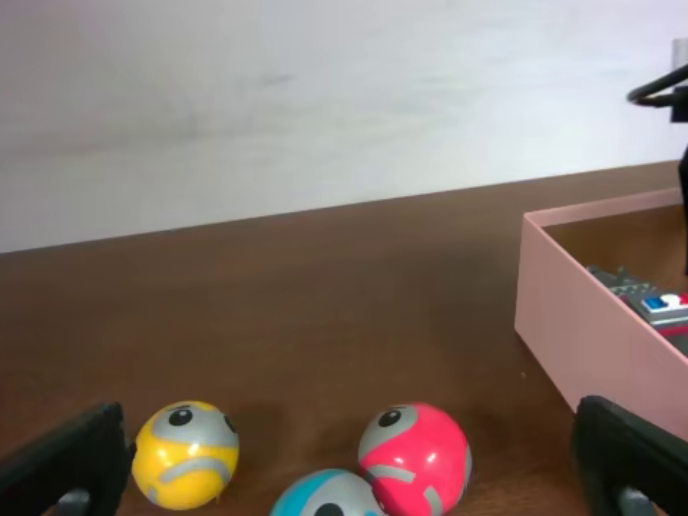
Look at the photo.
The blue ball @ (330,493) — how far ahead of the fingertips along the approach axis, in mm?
67
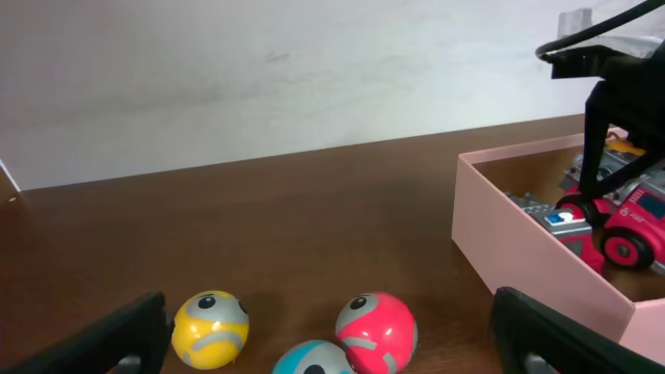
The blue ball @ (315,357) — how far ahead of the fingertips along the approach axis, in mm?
67
